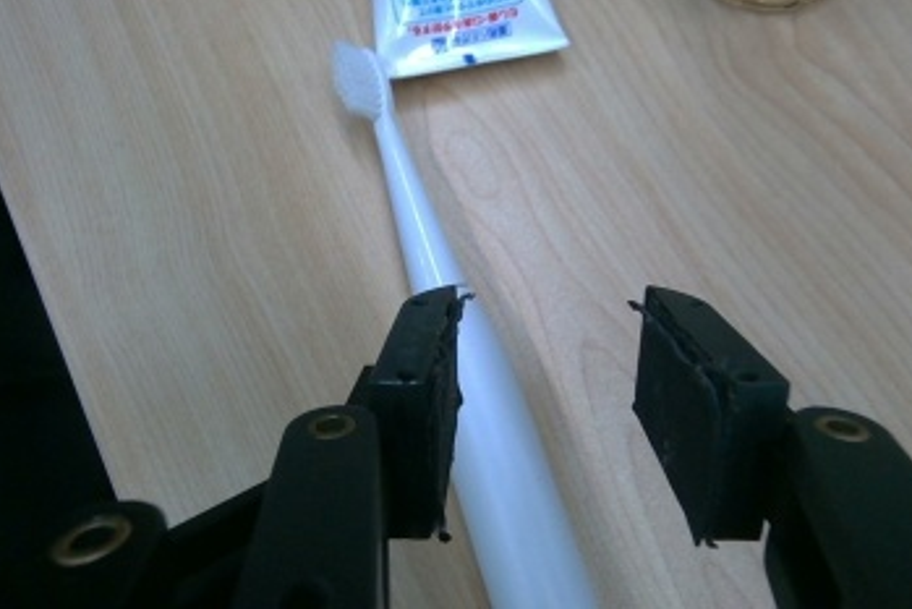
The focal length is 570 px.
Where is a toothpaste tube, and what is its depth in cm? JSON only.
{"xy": [450, 24], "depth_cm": 17.8}
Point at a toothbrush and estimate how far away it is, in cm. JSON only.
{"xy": [516, 513], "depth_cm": 14.6}
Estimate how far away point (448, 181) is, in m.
0.177
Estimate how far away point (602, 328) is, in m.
0.169
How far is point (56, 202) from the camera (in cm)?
17.0
